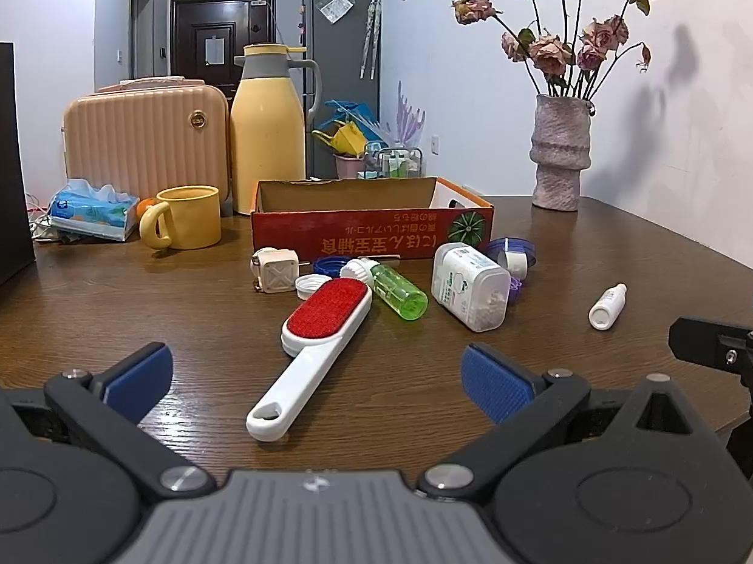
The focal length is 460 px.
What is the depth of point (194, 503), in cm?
5.3
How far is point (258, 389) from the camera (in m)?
0.338
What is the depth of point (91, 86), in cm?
260.8
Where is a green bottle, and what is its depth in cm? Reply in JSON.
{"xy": [396, 292], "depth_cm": 45.0}
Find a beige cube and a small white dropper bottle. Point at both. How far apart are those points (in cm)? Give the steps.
Beige cube: at (276, 271), depth ≈ 50.1 cm
Small white dropper bottle: at (607, 307), depth ≈ 39.1 cm
Offset in the image plane ≈ 34.2 cm
Depth offset = 50.1 - 39.1 = 11.0 cm
Distance = √(offset in the image plane² + depth offset²) = √(34.2² + 11.0²) = 35.9 cm
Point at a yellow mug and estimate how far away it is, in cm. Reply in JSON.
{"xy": [187, 219], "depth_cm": 63.4}
